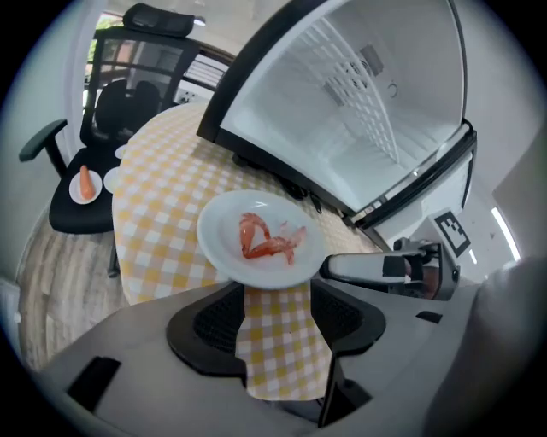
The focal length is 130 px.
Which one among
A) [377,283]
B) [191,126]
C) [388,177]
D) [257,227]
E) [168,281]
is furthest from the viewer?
[388,177]

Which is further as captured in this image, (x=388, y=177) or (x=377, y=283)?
(x=388, y=177)

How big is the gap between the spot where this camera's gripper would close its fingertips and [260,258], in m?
0.030

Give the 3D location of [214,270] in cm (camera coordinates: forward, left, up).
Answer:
(9.6, 5.2, -4.5)

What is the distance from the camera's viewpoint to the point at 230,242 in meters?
0.114

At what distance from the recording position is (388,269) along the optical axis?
0.087m

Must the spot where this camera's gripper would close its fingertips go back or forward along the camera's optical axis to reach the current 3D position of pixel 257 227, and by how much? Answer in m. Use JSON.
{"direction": "forward", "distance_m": 0.031}

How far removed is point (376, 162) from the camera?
300mm

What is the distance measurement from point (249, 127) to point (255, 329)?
21.7 cm

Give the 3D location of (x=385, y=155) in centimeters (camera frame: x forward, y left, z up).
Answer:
(27.8, -30.4, 17.2)

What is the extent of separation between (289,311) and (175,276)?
0.349 feet

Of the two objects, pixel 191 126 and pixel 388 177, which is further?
pixel 388 177

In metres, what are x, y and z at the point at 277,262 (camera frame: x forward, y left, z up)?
(0.127, 0.000, -0.046)

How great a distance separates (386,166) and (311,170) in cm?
25.2

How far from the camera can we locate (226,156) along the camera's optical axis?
0.197 meters

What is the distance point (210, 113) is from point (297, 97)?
263mm

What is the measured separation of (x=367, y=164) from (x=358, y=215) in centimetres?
15.7

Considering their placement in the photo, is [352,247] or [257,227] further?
[352,247]

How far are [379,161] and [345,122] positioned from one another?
15.3 cm

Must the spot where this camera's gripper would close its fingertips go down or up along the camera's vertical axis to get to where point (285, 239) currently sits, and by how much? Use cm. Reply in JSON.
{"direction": "up", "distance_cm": 2.7}

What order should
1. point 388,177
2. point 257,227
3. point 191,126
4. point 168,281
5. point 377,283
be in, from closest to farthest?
point 168,281
point 377,283
point 257,227
point 191,126
point 388,177

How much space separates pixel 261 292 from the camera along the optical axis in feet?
0.358

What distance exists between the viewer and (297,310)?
117 mm

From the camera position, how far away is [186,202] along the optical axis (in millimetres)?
113

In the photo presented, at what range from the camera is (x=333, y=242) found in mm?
248

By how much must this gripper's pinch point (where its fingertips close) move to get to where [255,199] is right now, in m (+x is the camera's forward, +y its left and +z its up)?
(0.042, 0.034, 0.075)

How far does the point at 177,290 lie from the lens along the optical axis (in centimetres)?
7.1
